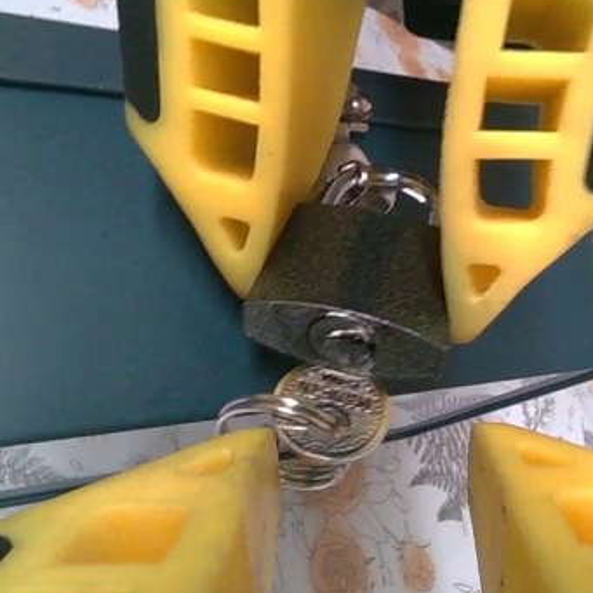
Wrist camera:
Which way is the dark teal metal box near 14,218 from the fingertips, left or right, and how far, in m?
Left by 0.056m
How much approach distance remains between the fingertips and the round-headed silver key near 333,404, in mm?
Around 12mm
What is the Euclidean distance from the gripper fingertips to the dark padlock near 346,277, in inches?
Around 1.0in
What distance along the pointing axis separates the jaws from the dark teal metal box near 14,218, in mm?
Around 25mm
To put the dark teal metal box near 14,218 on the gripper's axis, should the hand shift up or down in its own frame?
Up
